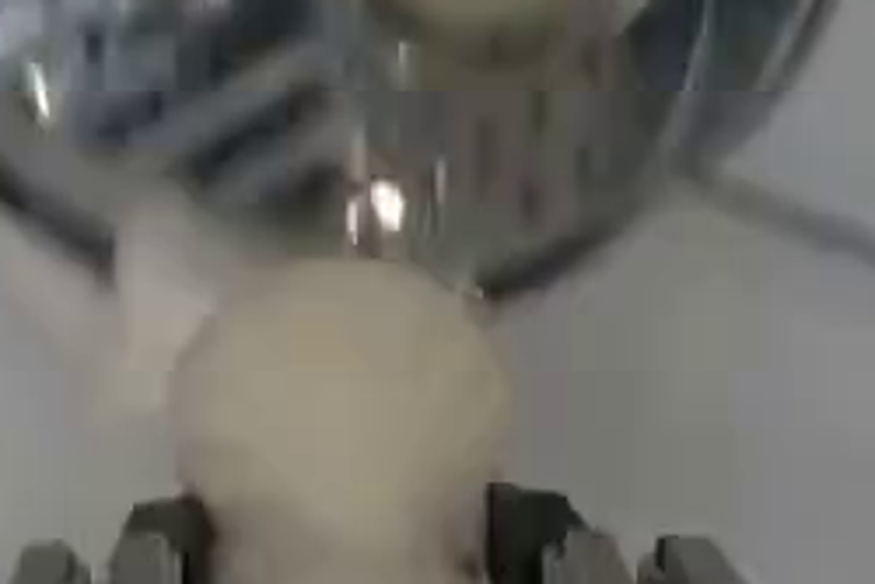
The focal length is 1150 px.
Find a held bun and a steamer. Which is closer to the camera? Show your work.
Held bun: at (334, 410), depth ≈ 18.4 cm
Steamer: at (43, 8), depth ≈ 33.5 cm
Depths: 18.4 < 33.5
Closer: held bun
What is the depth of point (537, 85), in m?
0.36
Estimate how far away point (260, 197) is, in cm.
33.1
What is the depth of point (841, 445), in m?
0.49
